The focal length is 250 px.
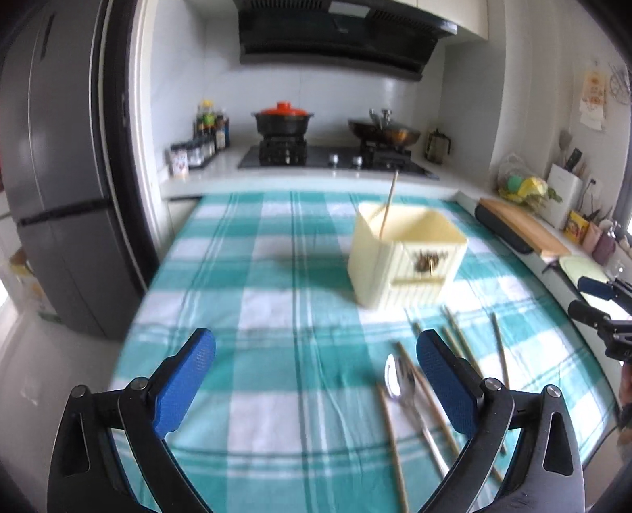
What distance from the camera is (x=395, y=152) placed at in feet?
3.06

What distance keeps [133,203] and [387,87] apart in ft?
4.12

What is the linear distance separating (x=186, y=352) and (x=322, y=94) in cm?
128.4

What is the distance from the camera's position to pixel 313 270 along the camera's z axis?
0.45 meters

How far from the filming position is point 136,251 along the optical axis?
69.6 cm

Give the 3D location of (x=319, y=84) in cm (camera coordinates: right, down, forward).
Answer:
(1.9, -85.1, 101.7)

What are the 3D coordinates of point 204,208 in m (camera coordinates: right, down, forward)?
(-0.308, -0.133, 0.633)

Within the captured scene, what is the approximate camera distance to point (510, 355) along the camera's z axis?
0.961 ft

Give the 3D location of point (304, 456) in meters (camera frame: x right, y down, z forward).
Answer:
(-0.012, 0.204, 0.193)

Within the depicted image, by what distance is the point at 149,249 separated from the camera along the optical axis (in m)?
0.70

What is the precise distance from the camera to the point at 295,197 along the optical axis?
0.70 metres

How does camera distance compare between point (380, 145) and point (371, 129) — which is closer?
point (371, 129)

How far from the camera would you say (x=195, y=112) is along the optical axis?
2.899ft

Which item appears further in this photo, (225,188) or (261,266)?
(225,188)

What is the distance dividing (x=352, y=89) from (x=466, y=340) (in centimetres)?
121.3

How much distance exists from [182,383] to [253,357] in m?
0.23

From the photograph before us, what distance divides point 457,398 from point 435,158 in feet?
4.50

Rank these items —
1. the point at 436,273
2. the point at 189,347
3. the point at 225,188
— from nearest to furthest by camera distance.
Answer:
1. the point at 189,347
2. the point at 436,273
3. the point at 225,188

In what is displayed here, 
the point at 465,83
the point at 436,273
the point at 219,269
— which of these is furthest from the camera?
the point at 465,83

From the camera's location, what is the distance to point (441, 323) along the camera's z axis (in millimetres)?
356

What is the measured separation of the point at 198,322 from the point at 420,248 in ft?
1.08

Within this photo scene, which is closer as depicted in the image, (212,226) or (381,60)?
(212,226)

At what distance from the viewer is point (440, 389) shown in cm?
8.2
